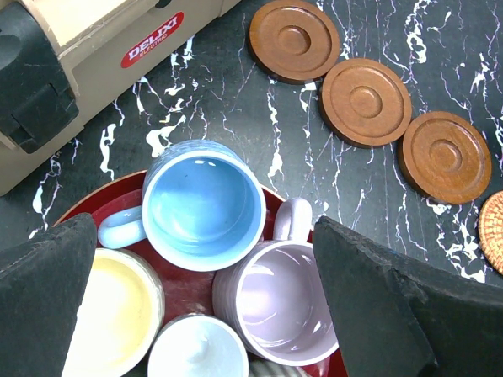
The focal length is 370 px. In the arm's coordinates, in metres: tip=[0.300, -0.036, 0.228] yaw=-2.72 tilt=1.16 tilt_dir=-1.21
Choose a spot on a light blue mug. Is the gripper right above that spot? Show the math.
Light blue mug: pixel (200, 202)
Going straight down, the gripper lands at: (181, 250)
Offset right in the image ≈ 0.019 m
Offset up in the image ≈ 0.047 m
Image right, in the arm's axes = (cos(yaw), sin(yaw)) = (cos(-2.72), sin(-2.72)) = (-0.912, -0.409)
Image up, in the arm's axes = (-sin(yaw), cos(yaw)) = (0.409, -0.912)
Move = offset right × image right + offset up × image up = 0.019 × (-0.912, -0.409) + 0.047 × (0.409, -0.912) = (0.002, -0.051) m
Goal = tip + move = (0.300, -0.036) + (0.002, -0.051) = (0.302, -0.087) m
Length of the move = √(0.002² + (-0.051)²) = 0.051 m
Lined up (within 0.02 m)? 0.051 ≥ 0.02, so no
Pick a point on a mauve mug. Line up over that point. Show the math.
Mauve mug: pixel (276, 302)
Going straight down, the gripper lands at: (181, 250)
Offset right in the image ≈ 0.092 m
Offset up in the image ≈ -0.041 m
Image right, in the arm's axes = (cos(yaw), sin(yaw)) = (cos(-2.72), sin(-2.72)) = (-0.912, -0.409)
Image up, in the arm's axes = (-sin(yaw), cos(yaw)) = (0.409, -0.912)
Move = offset right × image right + offset up × image up = 0.092 × (-0.912, -0.409) + (-0.041) × (0.409, -0.912) = (-0.101, 0.000) m
Goal = tip + move = (0.300, -0.036) + (-0.101, 0.000) = (0.199, -0.036) m
Length of the move = √((-0.101)² + 0.000²) = 0.101 m
Already lined up (within 0.02 m)? 0.101 ≥ 0.02, so no
